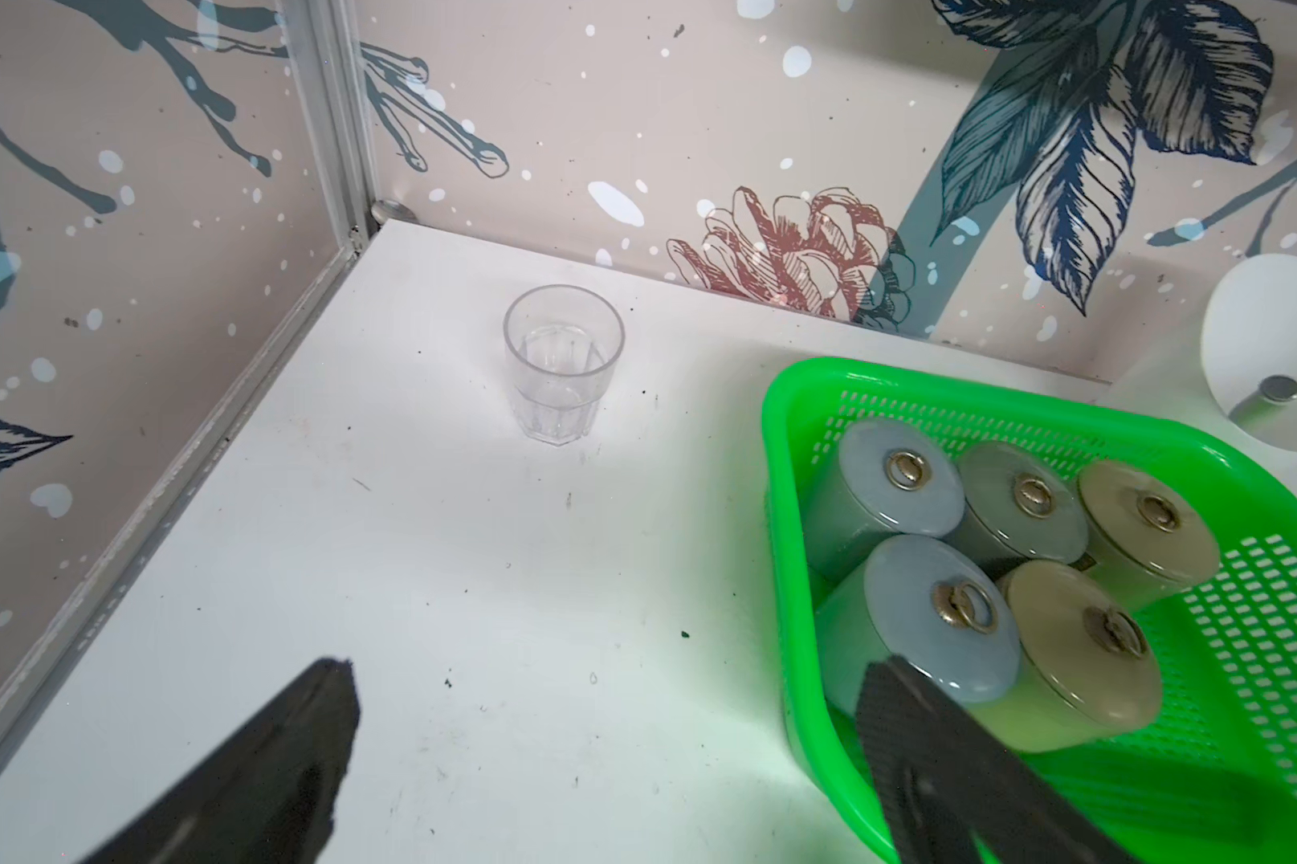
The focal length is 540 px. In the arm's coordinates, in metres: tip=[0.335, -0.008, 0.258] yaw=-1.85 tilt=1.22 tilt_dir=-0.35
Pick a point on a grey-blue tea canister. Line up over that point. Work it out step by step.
Grey-blue tea canister: pixel (891, 487)
Spot straight below the gripper: (533, 824)
Offset right in the image ≈ 0.192 m
Offset up in the image ≈ 0.140 m
Image right, in the arm's axes = (cos(yaw), sin(yaw)) = (cos(-1.85), sin(-1.85)) = (-0.276, -0.961)
Image up, in the arm's axes = (-sin(yaw), cos(yaw)) = (0.961, -0.276)
Move = offset right * image right + offset up * image up = 0.192 * (-0.276, -0.961) + 0.140 * (0.961, -0.276) = (0.082, -0.223) m
Target = tip + move = (0.335, -0.008) + (0.082, -0.223) = (0.417, -0.231) m
Distance to move = sqrt(0.082^2 + (-0.223)^2) = 0.238 m
Lined up before moving (within 0.02 m)? 0.238 >= 0.02, so no
